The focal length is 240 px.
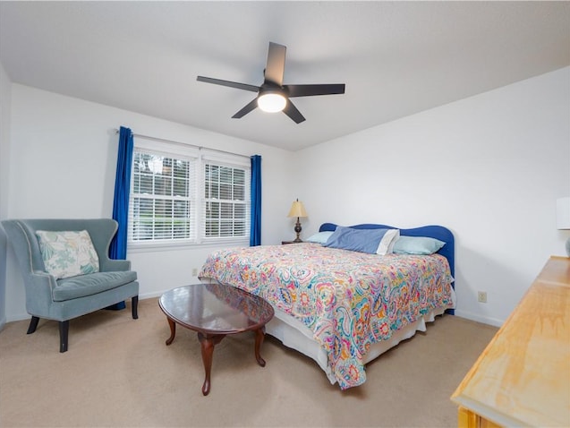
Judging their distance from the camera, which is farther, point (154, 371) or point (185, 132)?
point (185, 132)

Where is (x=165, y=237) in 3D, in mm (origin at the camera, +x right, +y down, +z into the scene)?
(-1739, 344, 3552)

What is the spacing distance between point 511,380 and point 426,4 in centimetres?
204

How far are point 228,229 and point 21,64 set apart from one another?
294 cm

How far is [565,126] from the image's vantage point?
223 cm

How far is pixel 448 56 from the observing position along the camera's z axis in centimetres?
207

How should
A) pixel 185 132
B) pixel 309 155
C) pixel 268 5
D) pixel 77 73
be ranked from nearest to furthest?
pixel 268 5, pixel 77 73, pixel 185 132, pixel 309 155

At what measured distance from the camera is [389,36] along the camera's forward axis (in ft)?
6.07

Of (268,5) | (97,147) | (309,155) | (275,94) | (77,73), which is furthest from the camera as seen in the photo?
(309,155)

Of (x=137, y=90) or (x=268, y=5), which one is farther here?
(x=137, y=90)

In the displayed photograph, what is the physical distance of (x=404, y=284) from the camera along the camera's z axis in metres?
2.05

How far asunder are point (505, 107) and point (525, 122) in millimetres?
242

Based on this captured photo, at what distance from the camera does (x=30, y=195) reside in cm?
262

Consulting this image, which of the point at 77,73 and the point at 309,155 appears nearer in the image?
the point at 77,73

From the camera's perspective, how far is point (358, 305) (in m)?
1.63

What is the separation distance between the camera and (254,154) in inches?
173

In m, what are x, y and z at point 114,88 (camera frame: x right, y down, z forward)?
(-1.83, -1.35, 2.62)

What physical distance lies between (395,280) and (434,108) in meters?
2.33

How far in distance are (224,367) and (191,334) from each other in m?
0.65

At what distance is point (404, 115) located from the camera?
327 centimetres

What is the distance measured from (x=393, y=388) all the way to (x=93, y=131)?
394cm

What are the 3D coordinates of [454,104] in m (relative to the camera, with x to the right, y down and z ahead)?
(1.98, -1.28, 2.87)

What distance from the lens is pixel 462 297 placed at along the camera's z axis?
2773mm
